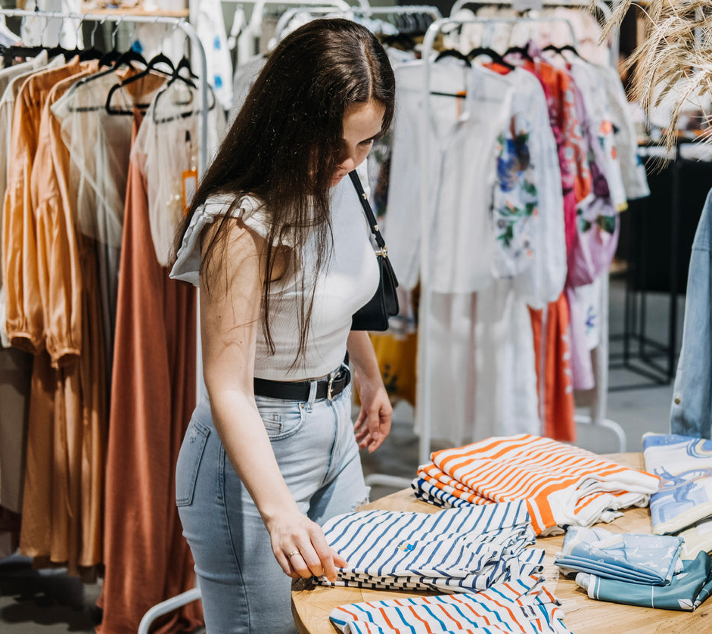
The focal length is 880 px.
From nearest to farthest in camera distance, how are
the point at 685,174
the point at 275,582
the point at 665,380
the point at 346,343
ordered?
the point at 275,582
the point at 346,343
the point at 665,380
the point at 685,174

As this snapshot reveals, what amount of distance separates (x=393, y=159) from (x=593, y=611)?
2370 mm

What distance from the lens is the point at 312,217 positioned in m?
1.29

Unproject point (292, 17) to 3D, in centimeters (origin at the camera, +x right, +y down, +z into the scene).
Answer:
(-28, -130, 384)

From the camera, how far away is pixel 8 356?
88.2 inches

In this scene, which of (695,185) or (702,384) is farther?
(695,185)

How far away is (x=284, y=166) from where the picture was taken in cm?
125

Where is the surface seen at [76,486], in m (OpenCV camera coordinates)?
(-0.77, 0.47, 2.42)

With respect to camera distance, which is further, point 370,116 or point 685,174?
point 685,174

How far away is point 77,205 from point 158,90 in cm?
37

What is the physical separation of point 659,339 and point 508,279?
11.4 ft

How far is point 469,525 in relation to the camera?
125cm

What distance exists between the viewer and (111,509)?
93.5 inches

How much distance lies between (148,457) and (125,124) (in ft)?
2.94

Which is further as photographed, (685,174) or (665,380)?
(685,174)

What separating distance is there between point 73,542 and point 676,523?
1737 mm

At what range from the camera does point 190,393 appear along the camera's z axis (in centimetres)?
249

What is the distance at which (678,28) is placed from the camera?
3.85 feet

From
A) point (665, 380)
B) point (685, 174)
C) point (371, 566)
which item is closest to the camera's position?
point (371, 566)

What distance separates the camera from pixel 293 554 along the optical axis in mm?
1100

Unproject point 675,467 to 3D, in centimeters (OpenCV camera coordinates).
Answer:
(54, 25, 148)

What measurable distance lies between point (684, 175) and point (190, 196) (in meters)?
5.75

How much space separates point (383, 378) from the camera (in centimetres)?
365
